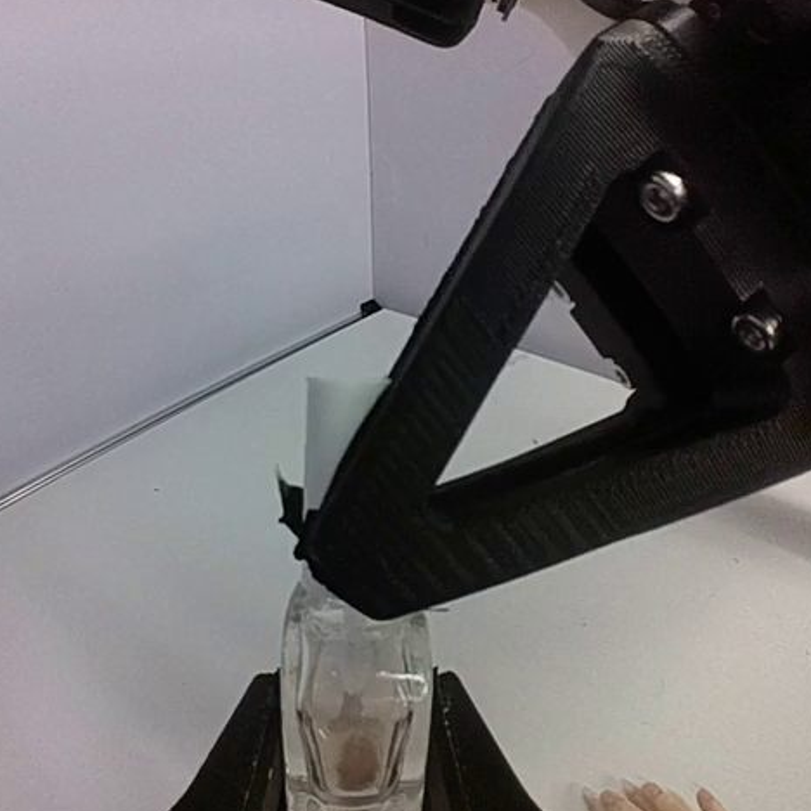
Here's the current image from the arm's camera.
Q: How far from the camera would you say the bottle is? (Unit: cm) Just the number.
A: 7.8
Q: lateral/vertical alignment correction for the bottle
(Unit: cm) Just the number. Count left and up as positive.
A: (0.1, 1.8)
